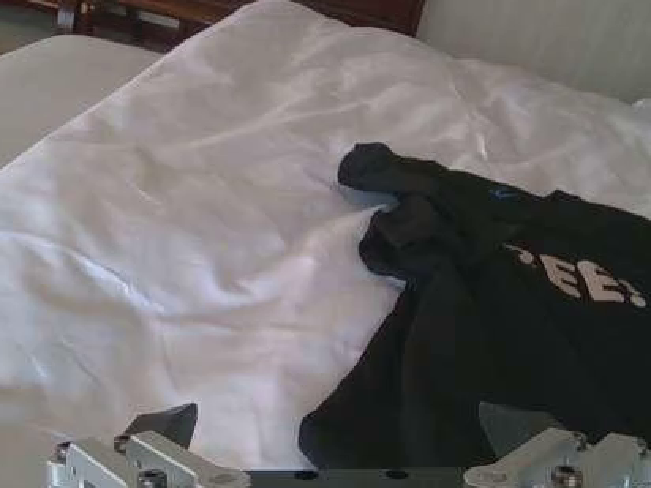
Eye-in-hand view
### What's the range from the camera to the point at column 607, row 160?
1031 mm.

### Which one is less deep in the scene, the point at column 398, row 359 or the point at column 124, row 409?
The point at column 124, row 409.

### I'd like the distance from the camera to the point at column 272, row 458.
324 mm.

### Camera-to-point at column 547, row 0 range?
3425 mm.

